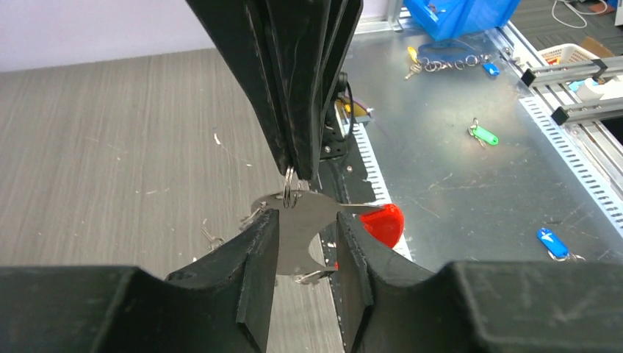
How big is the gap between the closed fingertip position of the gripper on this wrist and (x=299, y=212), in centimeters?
0.4

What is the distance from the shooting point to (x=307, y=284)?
45.7 centimetres

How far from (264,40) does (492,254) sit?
50.6 cm

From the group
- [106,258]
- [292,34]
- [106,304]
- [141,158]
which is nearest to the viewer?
[106,304]

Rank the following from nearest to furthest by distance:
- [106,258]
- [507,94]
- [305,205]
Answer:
[305,205] → [106,258] → [507,94]

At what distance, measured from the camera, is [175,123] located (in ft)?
2.048

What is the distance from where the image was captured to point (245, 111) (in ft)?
2.100

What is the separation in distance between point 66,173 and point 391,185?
0.574m

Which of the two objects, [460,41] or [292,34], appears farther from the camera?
[460,41]

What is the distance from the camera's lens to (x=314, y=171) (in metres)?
0.129

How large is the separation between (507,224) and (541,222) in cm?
5.6

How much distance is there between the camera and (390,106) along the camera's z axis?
2.117ft

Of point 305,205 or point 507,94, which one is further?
point 507,94

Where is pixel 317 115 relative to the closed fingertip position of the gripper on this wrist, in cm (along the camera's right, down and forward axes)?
(0.5, -4.2, -2.9)

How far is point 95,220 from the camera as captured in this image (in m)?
0.512

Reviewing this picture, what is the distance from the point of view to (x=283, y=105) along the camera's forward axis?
0.108 m

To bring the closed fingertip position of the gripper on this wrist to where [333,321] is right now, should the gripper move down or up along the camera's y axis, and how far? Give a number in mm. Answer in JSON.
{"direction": "down", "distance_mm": 176}

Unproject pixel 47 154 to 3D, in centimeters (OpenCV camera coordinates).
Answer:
(-49.0, -4.6, 58.3)

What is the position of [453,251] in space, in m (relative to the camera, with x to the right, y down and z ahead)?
(0.217, 0.110, 0.482)

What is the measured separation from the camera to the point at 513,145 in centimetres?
58.9

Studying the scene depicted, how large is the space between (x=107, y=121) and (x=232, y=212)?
0.341m

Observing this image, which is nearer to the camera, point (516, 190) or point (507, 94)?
point (516, 190)

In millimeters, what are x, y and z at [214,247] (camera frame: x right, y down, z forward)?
(-147, 104, 481)

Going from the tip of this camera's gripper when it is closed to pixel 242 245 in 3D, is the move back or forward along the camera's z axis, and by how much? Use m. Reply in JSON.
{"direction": "back", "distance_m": 0.051}

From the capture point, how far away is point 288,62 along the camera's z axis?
9.3 cm

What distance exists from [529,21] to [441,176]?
2.375 meters

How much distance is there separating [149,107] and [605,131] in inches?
35.63
